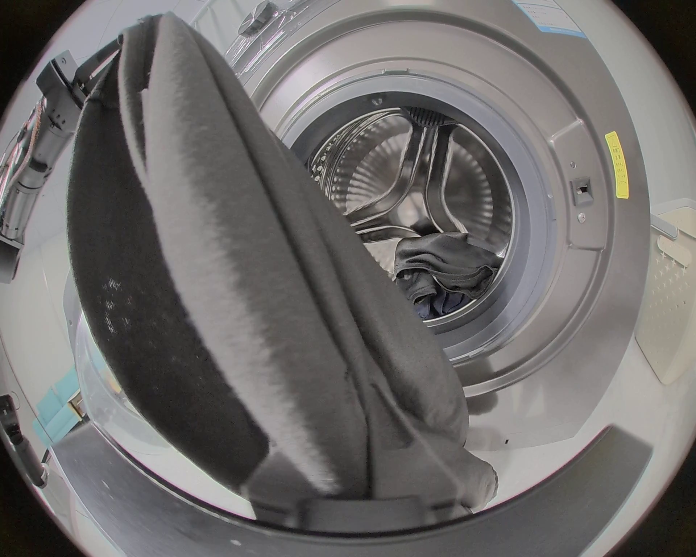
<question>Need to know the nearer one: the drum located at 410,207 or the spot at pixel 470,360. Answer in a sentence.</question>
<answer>That's the spot at pixel 470,360.</answer>
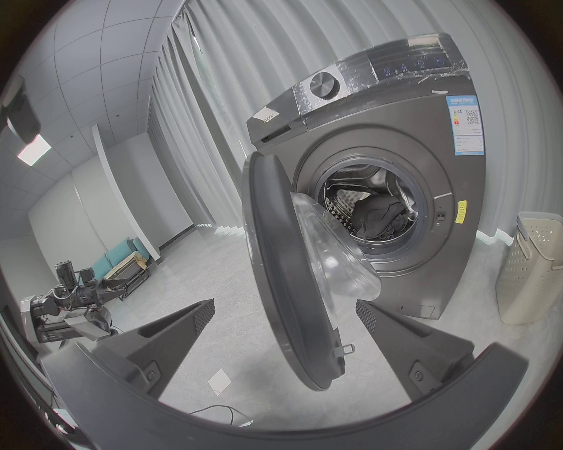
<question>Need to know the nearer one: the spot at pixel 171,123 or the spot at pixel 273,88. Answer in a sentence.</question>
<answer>That's the spot at pixel 273,88.</answer>
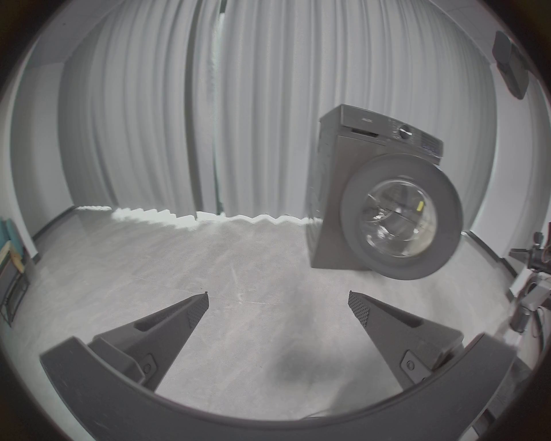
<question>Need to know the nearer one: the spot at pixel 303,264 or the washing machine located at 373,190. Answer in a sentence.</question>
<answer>That's the washing machine located at 373,190.</answer>
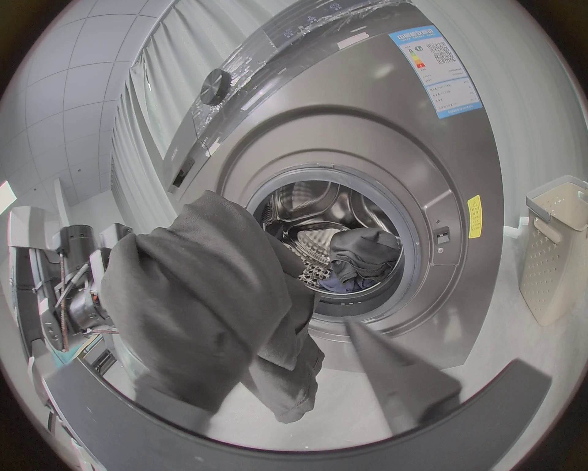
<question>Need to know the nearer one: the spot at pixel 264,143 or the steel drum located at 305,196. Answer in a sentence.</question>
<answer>That's the spot at pixel 264,143.</answer>
